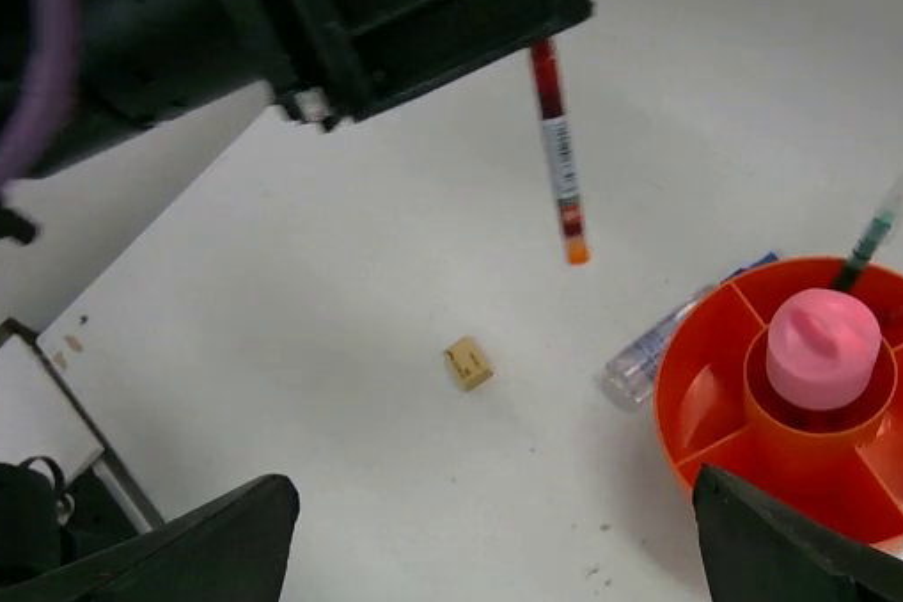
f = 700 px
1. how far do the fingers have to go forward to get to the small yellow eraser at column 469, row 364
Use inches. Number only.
9.6
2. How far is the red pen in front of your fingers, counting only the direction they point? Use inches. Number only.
6.1
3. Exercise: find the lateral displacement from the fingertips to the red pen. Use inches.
right: 0.6
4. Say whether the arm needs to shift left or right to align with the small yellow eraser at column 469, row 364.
left
